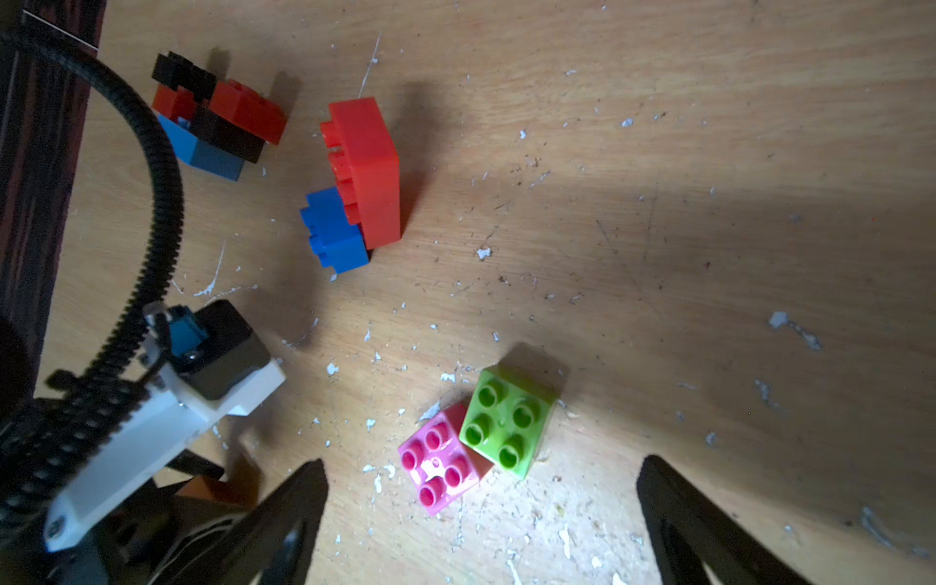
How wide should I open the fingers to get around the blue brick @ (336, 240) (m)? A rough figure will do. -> 0.02
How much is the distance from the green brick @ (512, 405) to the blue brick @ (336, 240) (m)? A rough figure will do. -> 0.11
